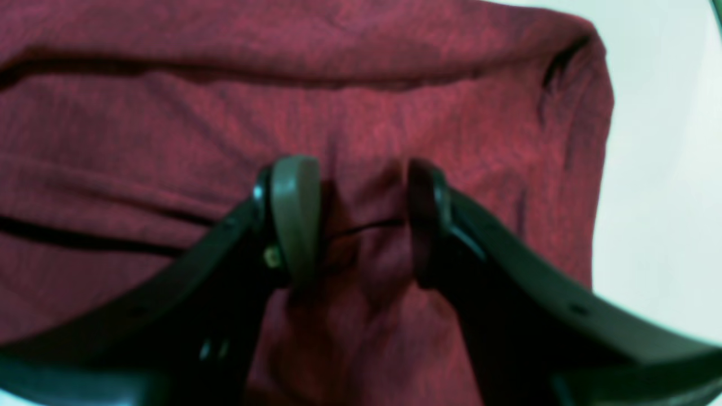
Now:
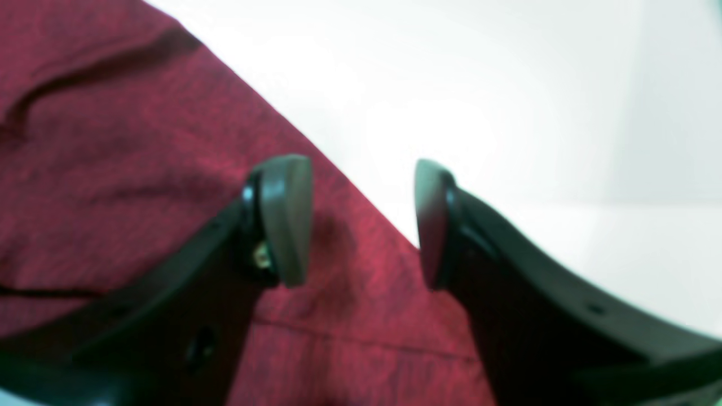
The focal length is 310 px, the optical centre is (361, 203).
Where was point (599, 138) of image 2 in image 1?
out of view
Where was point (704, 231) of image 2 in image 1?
out of view
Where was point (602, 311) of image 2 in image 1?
on the gripper
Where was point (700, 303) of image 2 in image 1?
out of view
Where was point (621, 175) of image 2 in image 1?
out of view
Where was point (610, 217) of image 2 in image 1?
out of view
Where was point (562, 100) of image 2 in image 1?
out of view
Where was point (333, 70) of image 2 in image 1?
out of view
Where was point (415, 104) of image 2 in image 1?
out of view
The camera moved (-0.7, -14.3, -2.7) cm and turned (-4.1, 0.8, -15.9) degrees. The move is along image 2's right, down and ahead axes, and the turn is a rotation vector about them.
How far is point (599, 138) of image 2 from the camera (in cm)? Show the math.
Same point in image 1: out of view, so can't triangulate
Depth by eye ≈ 18.4 cm
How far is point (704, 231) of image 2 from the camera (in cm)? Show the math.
Same point in image 1: out of view, so can't triangulate
Depth by eye ≈ 19.6 cm
